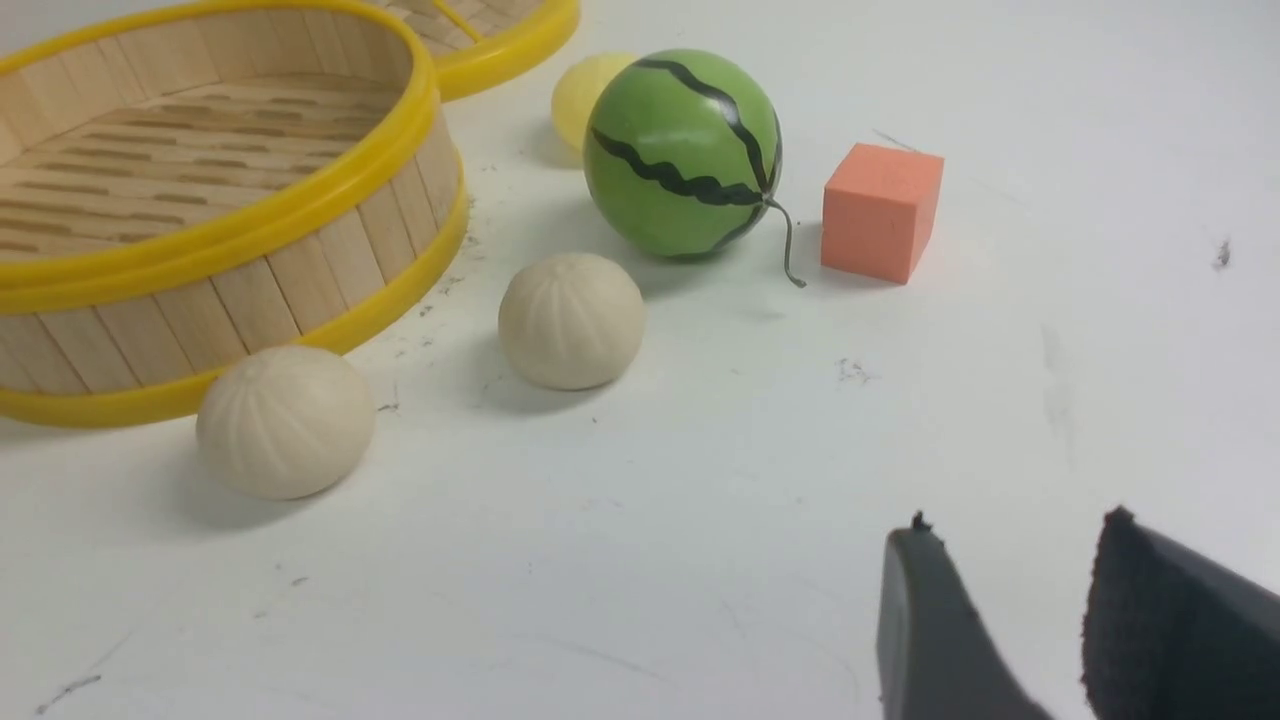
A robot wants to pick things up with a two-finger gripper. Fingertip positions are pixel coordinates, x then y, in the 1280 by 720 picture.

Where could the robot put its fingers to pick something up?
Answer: [[812, 218], [956, 250]]

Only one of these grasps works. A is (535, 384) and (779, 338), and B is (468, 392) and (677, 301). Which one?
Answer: B

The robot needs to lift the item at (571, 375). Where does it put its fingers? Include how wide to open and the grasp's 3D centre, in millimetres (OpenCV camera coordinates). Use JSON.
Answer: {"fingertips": [[477, 353], [673, 338]], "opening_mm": 69, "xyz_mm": [-30, -11, 317]}

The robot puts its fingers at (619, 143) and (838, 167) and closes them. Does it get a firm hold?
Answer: No

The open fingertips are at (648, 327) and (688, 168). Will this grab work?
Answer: No

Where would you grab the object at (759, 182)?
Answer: [[561, 161], [801, 149]]

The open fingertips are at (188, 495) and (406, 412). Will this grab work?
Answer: Yes

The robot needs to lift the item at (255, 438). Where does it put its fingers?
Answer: [[186, 458], [411, 427]]

